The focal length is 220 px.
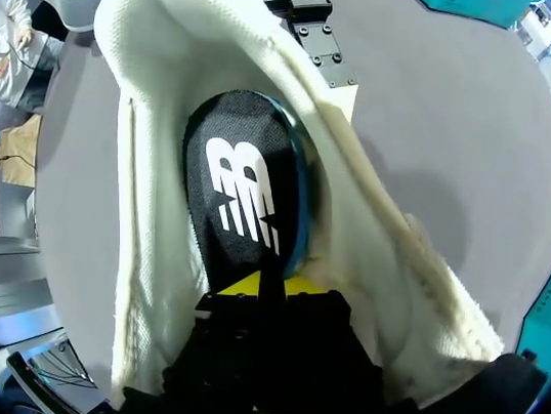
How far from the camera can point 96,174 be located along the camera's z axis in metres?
0.158

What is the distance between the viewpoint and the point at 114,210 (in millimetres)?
153

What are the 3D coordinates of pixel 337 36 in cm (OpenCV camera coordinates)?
(5.4, -14.4, 13.7)

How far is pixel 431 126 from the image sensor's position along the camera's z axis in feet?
0.417

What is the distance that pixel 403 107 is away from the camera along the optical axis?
5.13 inches

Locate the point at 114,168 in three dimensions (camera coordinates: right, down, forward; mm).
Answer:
(-146, -33, 155)

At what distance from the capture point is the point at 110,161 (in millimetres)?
156

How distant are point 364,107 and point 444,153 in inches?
2.93

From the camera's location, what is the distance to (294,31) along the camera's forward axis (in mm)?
95

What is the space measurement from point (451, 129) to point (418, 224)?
8.6cm

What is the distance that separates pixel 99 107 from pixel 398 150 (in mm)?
292

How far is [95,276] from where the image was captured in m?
0.155

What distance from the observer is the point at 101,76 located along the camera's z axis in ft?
0.546

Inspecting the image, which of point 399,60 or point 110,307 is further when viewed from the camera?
point 110,307

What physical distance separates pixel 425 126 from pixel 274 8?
133 millimetres

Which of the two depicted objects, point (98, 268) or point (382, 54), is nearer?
point (382, 54)

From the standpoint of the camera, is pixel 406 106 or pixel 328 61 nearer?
pixel 328 61

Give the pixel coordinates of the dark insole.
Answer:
[242, 199]
